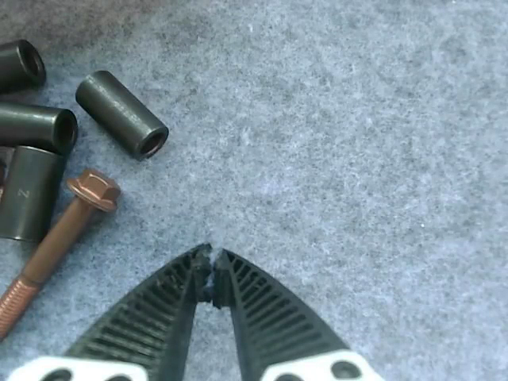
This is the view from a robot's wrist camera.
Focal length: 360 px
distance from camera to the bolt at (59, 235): 127 millimetres
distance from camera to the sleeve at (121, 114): 134 millimetres
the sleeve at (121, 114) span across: 17 millimetres
